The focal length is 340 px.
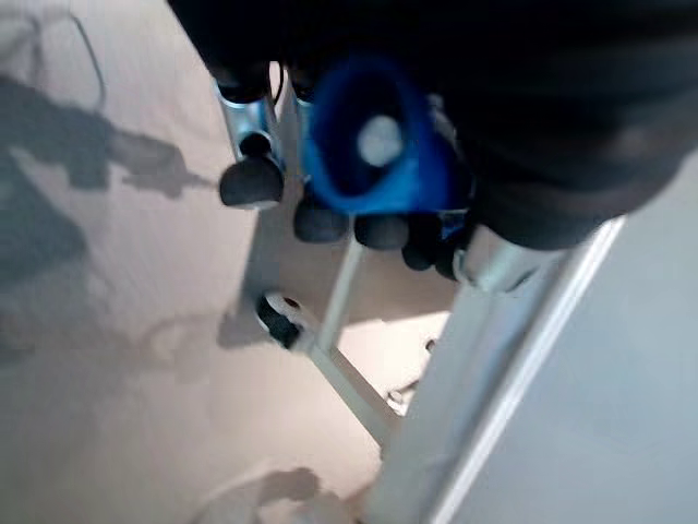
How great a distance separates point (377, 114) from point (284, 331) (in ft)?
1.936

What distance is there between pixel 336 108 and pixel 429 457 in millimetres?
247

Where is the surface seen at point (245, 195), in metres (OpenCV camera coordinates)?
(-0.034, -0.026, 0.106)

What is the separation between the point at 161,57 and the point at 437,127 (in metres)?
0.467

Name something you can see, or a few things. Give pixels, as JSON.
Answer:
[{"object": "blue handle", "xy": [375, 143]}]

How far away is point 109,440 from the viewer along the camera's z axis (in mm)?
605

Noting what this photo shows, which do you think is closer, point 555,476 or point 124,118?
point 555,476

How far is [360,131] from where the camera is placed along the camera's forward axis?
0.263 ft

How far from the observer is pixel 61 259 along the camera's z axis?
438 millimetres

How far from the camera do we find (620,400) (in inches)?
5.86

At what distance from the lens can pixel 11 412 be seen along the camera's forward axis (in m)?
0.488

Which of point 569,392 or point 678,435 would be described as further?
point 569,392

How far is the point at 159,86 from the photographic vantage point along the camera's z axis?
1.347 feet

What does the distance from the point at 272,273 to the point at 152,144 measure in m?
0.269

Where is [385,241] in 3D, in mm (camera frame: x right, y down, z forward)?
(9, -12, 102)

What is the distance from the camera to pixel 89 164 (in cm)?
40.9

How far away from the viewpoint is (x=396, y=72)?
0.061 metres

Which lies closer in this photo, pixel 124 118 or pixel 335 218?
pixel 335 218
